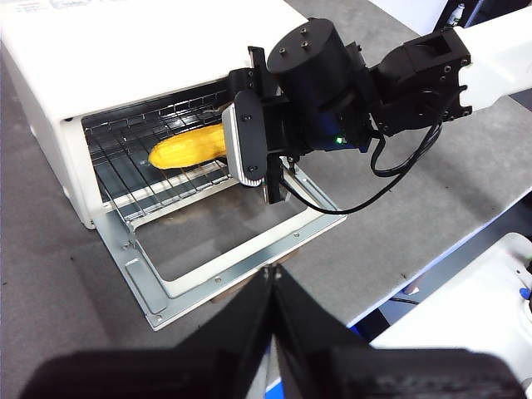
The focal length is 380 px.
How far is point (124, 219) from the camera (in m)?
0.446
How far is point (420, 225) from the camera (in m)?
0.585
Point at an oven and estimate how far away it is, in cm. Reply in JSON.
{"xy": [125, 50], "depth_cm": 39.6}
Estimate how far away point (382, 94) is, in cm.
31.2
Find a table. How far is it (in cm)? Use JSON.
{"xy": [50, 283], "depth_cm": 43.1}
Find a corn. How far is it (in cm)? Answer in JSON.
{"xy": [184, 150], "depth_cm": 43.6}
